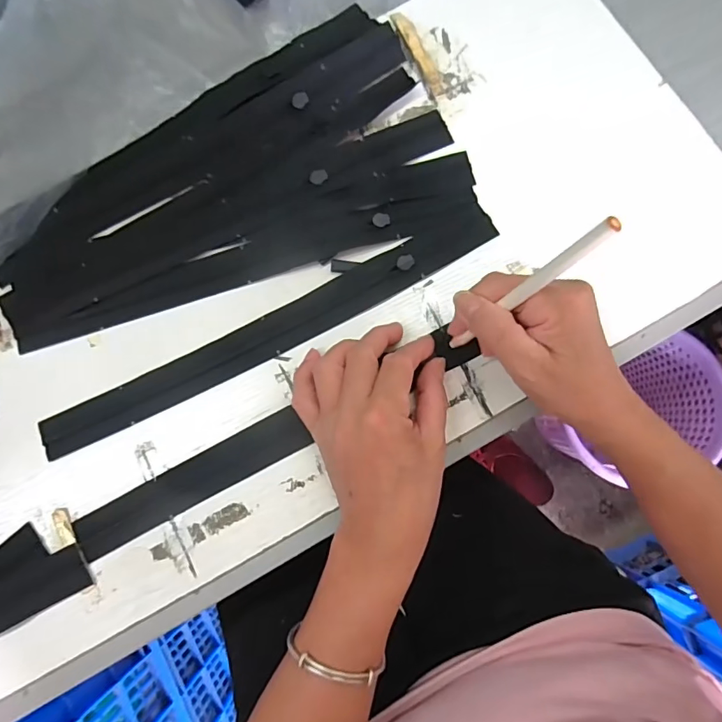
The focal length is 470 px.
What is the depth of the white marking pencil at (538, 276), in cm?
27.0
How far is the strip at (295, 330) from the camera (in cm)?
34.2
